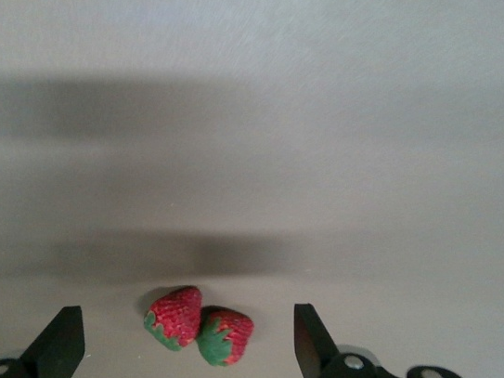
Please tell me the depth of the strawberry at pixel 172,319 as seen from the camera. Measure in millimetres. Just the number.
209

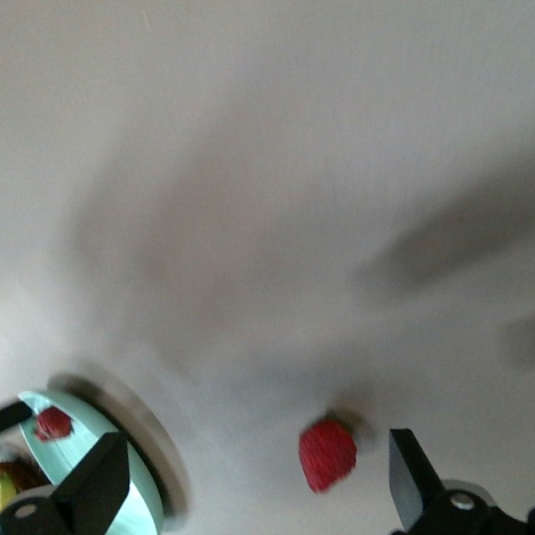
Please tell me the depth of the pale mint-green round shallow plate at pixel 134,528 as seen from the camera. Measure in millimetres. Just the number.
444

